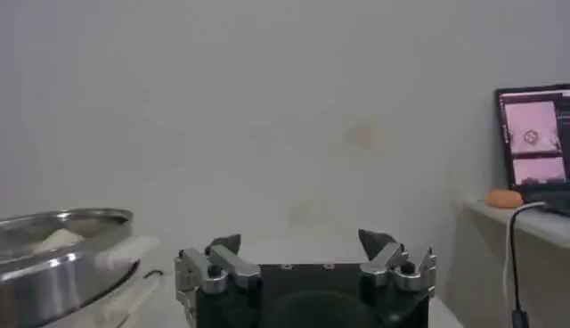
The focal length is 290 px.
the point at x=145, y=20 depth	0.707 m
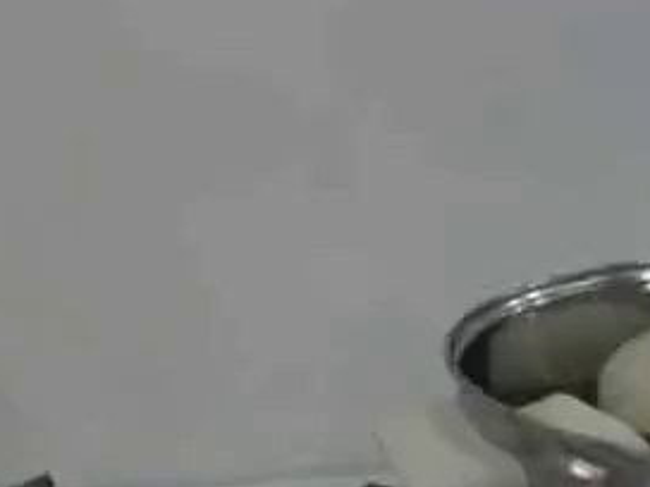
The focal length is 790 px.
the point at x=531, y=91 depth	0.711 m
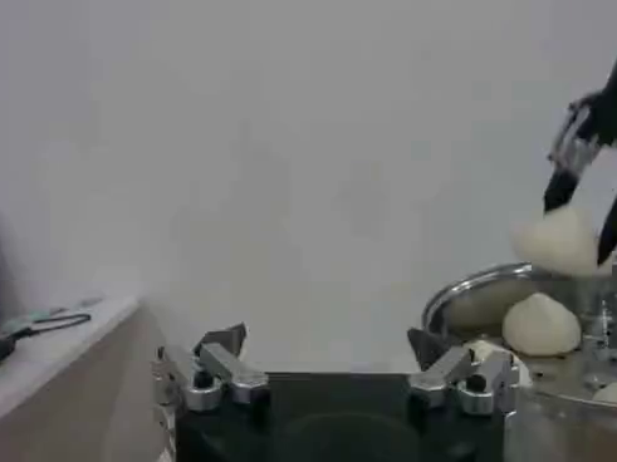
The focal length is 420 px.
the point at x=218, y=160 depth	0.728 m
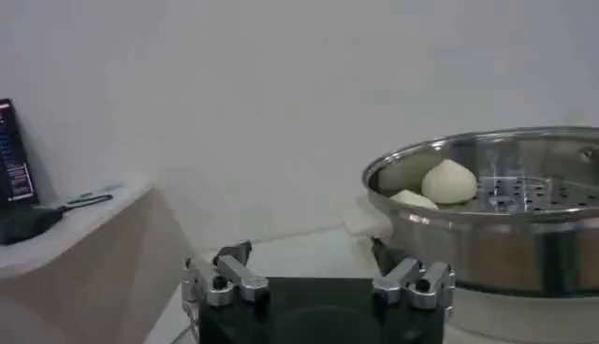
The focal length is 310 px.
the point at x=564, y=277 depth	0.226 m
